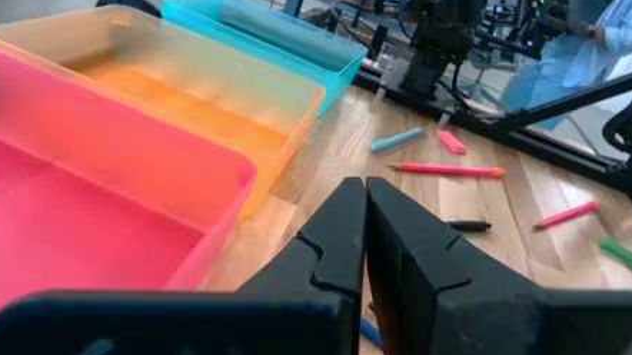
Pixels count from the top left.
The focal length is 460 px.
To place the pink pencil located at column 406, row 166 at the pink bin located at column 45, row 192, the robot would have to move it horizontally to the left in the image.
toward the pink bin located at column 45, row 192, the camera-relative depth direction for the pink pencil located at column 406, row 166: closer
